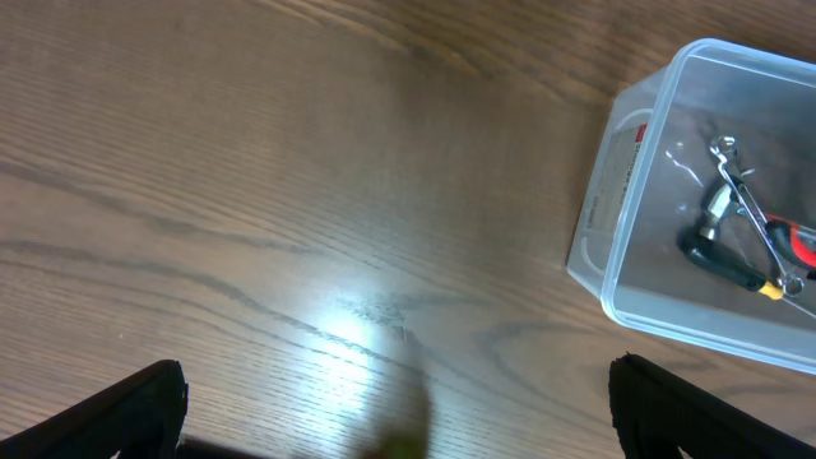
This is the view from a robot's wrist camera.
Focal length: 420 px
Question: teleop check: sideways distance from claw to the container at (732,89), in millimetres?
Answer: 233 millimetres to the right

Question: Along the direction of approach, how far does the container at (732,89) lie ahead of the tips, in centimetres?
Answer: 24.2 centimetres

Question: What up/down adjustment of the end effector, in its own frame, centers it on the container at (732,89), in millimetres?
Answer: 33 millimetres up

